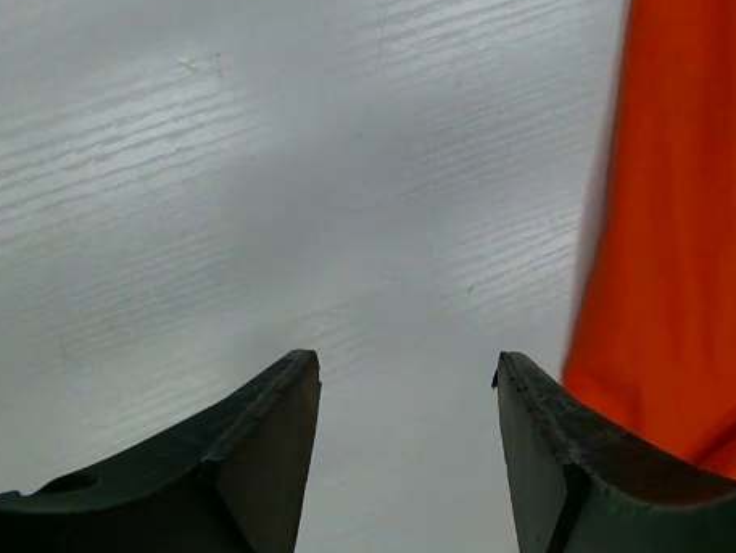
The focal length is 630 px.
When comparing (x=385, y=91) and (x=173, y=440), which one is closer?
(x=173, y=440)

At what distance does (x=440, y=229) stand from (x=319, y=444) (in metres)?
0.096

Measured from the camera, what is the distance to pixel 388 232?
230mm

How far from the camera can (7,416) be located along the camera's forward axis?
0.754 ft

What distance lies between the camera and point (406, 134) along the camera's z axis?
221 mm

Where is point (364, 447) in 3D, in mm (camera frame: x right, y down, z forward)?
(-1, 68, 251)

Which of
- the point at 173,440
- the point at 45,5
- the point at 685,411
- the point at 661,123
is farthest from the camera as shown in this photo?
the point at 685,411

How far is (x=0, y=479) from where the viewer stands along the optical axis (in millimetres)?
235

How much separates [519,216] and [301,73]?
0.304ft

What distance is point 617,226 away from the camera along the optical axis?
23.2cm

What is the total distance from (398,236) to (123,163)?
0.094m

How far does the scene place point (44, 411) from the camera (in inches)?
9.09

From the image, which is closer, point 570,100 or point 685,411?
point 570,100

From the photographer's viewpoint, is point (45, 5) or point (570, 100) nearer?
point (45, 5)

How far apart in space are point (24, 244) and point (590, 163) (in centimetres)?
19.8

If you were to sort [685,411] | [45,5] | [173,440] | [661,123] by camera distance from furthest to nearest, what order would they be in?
1. [685,411]
2. [661,123]
3. [45,5]
4. [173,440]

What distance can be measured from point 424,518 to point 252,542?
0.606 ft

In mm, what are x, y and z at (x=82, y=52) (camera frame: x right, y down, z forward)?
(-87, -69, 203)

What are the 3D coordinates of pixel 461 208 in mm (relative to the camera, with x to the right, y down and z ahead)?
(35, -25, 230)

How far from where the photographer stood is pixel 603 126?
0.228 metres

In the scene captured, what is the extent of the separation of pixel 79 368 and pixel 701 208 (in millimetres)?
237

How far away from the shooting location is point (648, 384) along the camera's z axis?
248mm

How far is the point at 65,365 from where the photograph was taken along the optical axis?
0.747 feet
